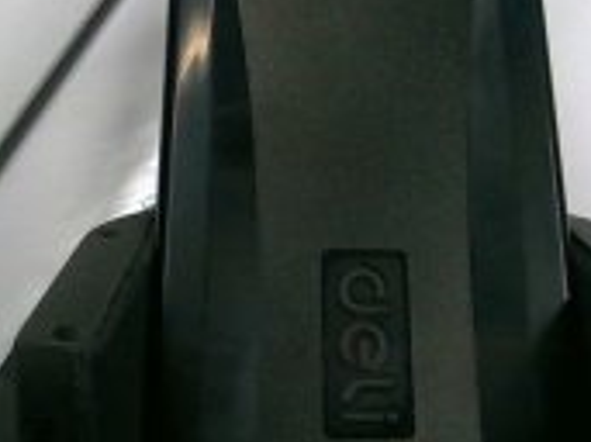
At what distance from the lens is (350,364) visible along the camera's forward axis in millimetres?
76

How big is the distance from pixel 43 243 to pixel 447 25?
7.3cm

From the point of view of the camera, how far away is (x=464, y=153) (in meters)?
0.084

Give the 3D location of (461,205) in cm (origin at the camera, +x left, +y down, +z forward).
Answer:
(-1.8, -0.2, 8.2)

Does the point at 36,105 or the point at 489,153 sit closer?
the point at 489,153

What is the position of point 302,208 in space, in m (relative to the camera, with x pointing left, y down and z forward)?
(-0.001, -0.001, 0.082)

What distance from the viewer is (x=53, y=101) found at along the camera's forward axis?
0.129 meters

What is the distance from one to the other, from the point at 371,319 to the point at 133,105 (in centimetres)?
6.9

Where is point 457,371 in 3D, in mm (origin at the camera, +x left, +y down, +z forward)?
(-16, 15, 76)

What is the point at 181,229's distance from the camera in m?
0.081

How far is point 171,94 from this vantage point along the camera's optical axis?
0.285 feet

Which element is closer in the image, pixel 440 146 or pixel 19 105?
pixel 440 146

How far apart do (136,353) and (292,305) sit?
1.7 centimetres

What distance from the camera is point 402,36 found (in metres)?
0.087

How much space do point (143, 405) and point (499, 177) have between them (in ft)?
0.149

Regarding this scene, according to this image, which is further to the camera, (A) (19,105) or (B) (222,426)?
(A) (19,105)

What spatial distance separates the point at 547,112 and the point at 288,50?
0.030 metres

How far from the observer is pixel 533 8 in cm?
8.9

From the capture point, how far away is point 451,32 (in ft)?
0.287

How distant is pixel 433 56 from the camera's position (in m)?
0.087
